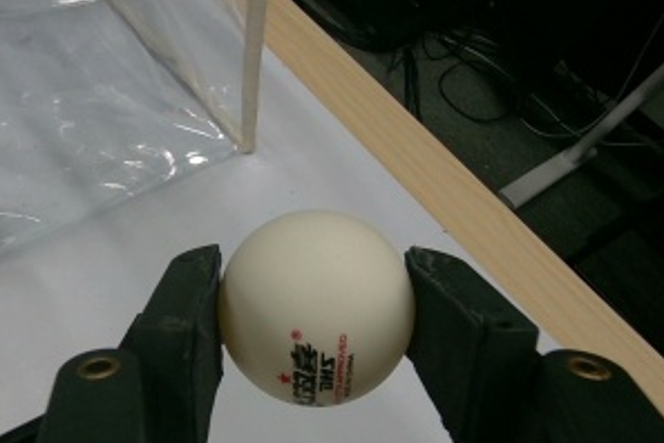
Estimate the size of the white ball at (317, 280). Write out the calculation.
Physical size ≈ 3.6 cm
Endpoints: (317, 211), (317, 406)
Size in the image = 406 - 211 = 195 px
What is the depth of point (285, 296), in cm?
8.2
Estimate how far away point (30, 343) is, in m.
0.252
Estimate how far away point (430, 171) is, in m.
0.421
